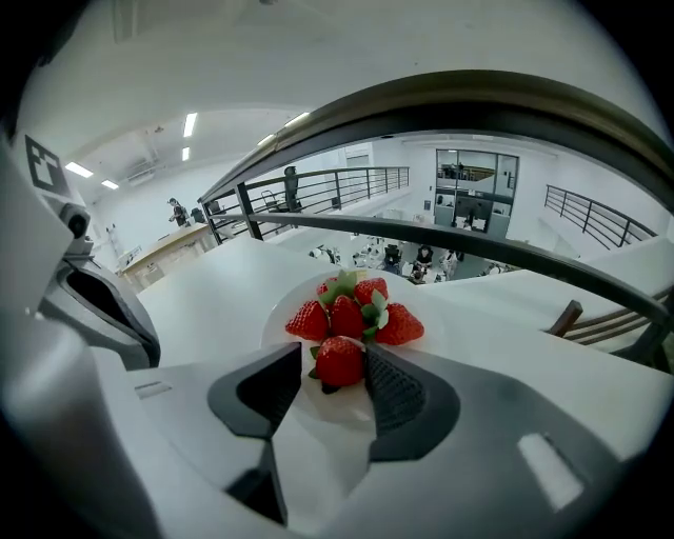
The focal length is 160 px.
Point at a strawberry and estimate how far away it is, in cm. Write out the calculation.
Position in the image: (308, 324)
Edge pixels: (300, 336), (322, 310)
Size in the image = √((322 - 300)² + (336 - 310)²) = 34 px
True size ≈ 2.8 cm
Depth = focal length × true size / size in the image = 160 × 2.8 / 34 = 13.2 cm
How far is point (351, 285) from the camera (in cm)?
15.2
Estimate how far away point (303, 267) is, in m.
0.251
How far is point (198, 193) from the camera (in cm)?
482.2
